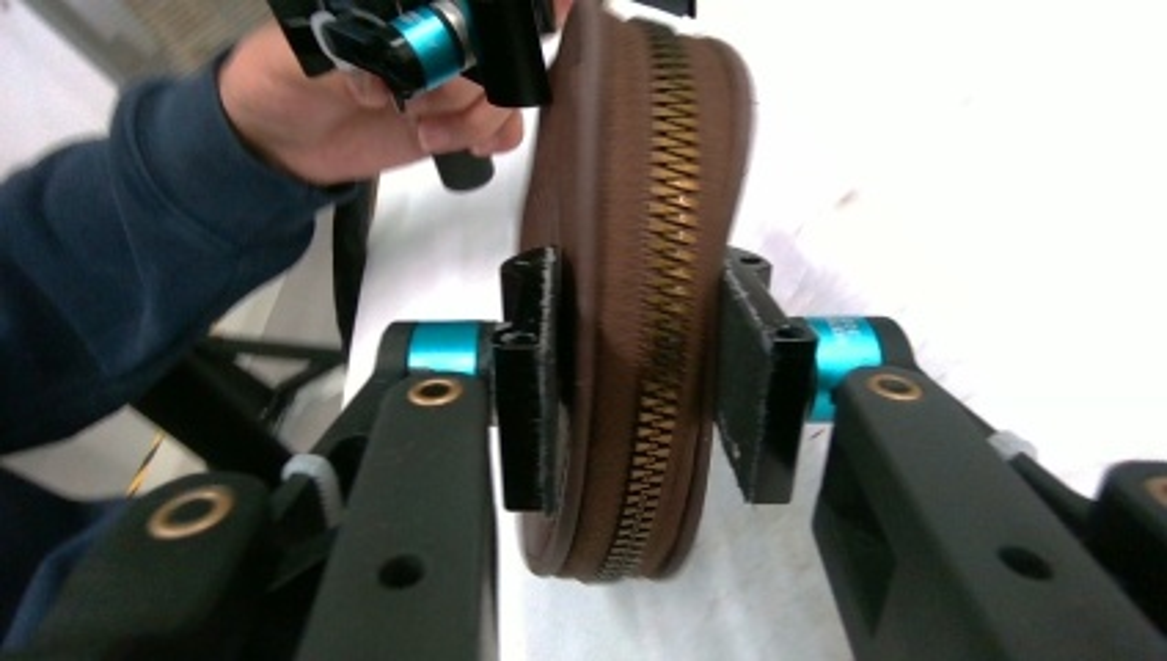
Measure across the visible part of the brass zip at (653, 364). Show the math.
Real size ~ 10.1 cm
Edge pixels: (639, 571), (676, 38)
Size in pixels = sqrt((676 - 639)**2 + (571 - 38)**2) = 534 px
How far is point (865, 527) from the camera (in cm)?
7.3
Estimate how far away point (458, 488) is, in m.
0.060
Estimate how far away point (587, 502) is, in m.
0.116
